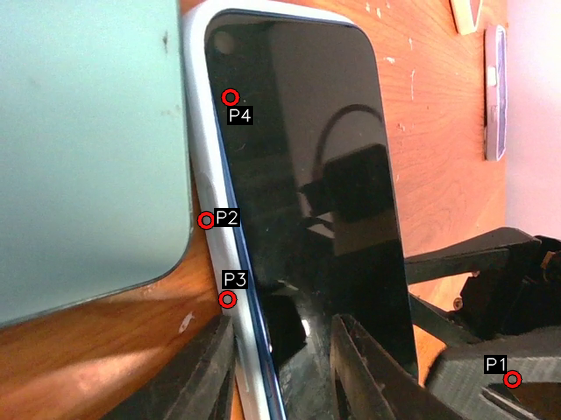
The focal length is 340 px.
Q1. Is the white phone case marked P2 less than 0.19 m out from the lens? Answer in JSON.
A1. {"result": true}

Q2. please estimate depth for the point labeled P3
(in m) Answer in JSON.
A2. {"result_m": 0.090}

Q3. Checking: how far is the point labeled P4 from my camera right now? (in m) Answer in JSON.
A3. {"result_m": 0.081}

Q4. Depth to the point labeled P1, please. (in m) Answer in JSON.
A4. {"result_m": 0.099}

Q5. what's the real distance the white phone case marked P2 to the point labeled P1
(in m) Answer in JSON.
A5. {"result_m": 0.099}

